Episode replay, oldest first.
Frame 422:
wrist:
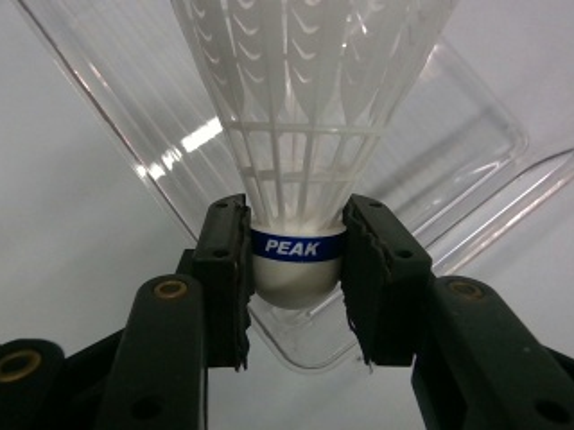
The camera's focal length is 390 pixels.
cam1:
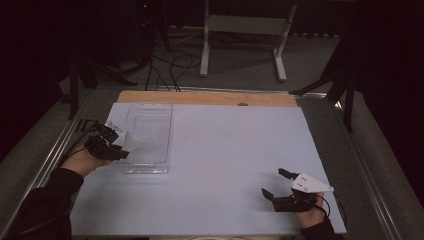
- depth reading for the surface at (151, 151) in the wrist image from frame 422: 18.9 cm
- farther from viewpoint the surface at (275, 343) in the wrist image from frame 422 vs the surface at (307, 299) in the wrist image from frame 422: the surface at (275, 343) in the wrist image from frame 422
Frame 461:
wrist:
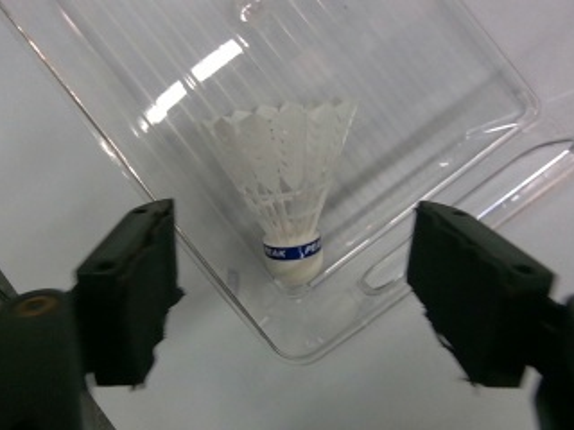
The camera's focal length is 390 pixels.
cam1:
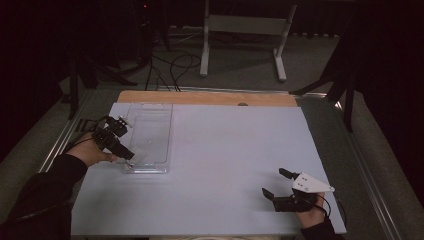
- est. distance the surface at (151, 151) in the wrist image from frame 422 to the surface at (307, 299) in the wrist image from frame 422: 13.1 cm
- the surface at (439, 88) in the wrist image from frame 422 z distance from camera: 20.1 cm
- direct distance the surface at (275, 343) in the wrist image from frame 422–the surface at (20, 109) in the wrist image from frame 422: 17.3 cm
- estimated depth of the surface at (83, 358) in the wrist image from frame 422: 6.3 cm
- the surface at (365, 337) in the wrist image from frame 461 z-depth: 20.1 cm
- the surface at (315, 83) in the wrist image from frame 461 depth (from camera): 19.0 cm
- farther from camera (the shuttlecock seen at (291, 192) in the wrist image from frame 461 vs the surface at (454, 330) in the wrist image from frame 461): the shuttlecock seen at (291, 192) in the wrist image from frame 461
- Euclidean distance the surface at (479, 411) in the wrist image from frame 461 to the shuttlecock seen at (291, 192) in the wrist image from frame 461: 15.3 cm
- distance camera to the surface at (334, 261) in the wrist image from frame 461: 19.7 cm
